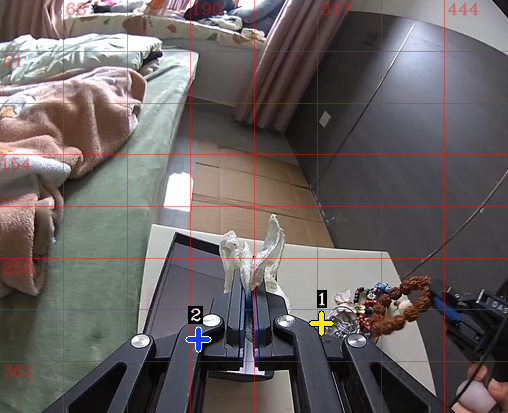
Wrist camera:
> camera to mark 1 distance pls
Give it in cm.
The distance from the camera to mark 1 is 25.4 cm.
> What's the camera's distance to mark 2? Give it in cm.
The photo places mark 2 at a depth of 6.4 cm.
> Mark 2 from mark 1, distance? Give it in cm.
Measured in 3D, the distance from mark 2 to mark 1 is 24.0 cm.
